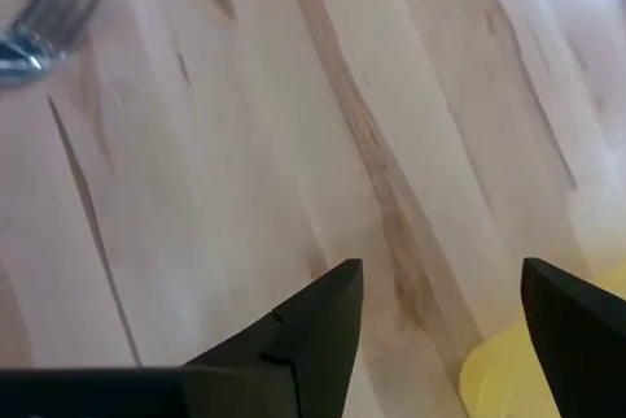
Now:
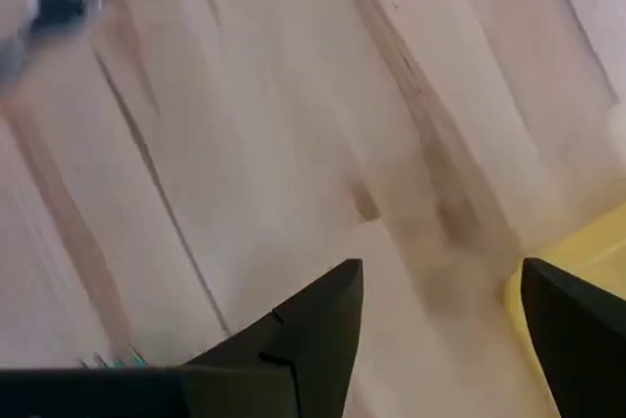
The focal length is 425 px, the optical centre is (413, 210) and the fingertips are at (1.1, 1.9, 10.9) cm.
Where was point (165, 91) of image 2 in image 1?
[121, 144]
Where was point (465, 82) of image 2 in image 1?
[430, 159]
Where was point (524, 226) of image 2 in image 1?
[481, 311]
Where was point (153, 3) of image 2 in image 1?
[124, 61]
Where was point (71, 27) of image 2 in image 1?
[28, 67]
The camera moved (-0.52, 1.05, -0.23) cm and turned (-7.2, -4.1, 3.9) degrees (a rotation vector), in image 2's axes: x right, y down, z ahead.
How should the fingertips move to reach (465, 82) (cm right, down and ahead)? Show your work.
In image 1: (430, 159)
Lens distortion: small
With the camera's turn undone = (430, 159) rotated by (7.2, 4.1, -3.9) degrees = (456, 101)
Parallax in y = 101 − 82 = 19 px
Pixels from centre = 101 − 210 = -109 px
Depth = (focal length × move down − pixels from centre × move ahead) ÷ parallax = (425 × 1.05 − (-109) × (-0.23)) ÷ 19 = (446.25 − 25.07) ÷ 19 = 421.18 ÷ 19 = 22.2 cm
Right of the camera = (x − centre x) × depth ÷ focal length = (465 − 413) × 22.2 ÷ 425 = 2.7 cm
Down from the camera = (y − centre y) × depth ÷ focal length = (82 − 210) × 22.2 ÷ 425 = -6.7 cm
Offset = (right, down, depth) − fingertips = (2.7, -6.7, 22.2) − (1.1, 1.9, 10.9) = (1.6, -8.6, 11.3) cm
Between the fingers? no
